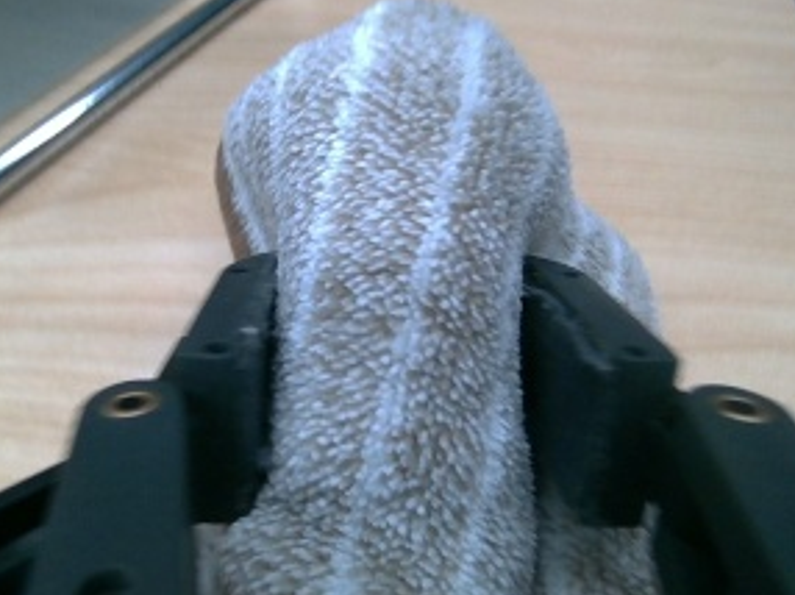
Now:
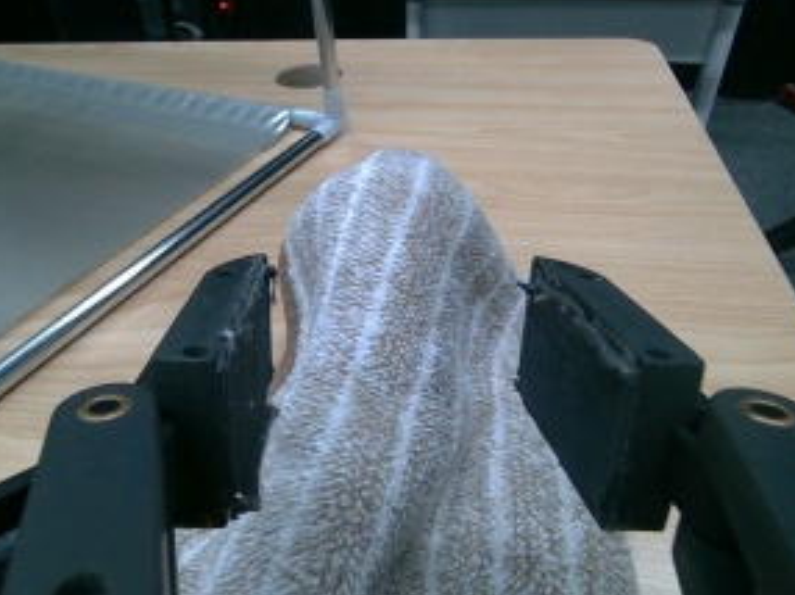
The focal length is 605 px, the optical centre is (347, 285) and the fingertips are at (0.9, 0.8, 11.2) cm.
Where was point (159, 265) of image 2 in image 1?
[52, 147]
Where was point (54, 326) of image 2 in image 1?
out of view
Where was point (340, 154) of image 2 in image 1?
out of view
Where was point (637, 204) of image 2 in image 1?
[704, 79]
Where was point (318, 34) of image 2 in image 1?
out of view
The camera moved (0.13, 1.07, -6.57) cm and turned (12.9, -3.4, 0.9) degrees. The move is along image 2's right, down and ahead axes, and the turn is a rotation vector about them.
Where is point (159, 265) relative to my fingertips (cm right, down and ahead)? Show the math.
Same point in image 1: (52, 147)
Lens distortion: small
Corrected for the turn = (52, 147) rotated by (-12.9, 3.4, -0.9) degrees = (101, 291)
Parallax in x = 101 - 159 = -58 px
Pixels from centre = 101 - 347 = -246 px
Depth = (focal length * move right - pixels from centre * move ahead) / parallax = (605 * 0.13 - (-246) * (-6.57)) / (-58) = (78.65 - 1616.22) / (-58) = -1537.57 / (-58) = 26.5 cm
Right of the camera = (x - centre x) * depth / focal length = (159 - 347) * 26.5 / 605 = -8.2 cm
Down from the camera = (y - centre y) * depth / focal length = (265 - 285) * 26.5 / 605 = -0.9 cm
From the fingertips = (right, down, depth) - fingertips = (-8.2, -0.9, 26.5) - (0.9, 0.8, 11.2) = (-9.1, -1.7, 15.3) cm
Between the fingers? no
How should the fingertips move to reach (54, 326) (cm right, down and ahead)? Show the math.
Same point in image 1: out of view, so can't triangulate
Depth ≈ 22.9 cm
Right of the camera = (x - centre x) * depth / focal length = (54 - 347) * 22.9 / 605 = -11.1 cm
Down from the camera = (y - centre y) * depth / focal length = (326 - 285) * 22.9 / 605 = 1.6 cm
From the fingertips = (right, down, depth) - fingertips = (-11.1, 1.6, 22.9) - (0.9, 0.8, 11.2) = (-12.0, 0.8, 11.7) cm
Between the fingers? no
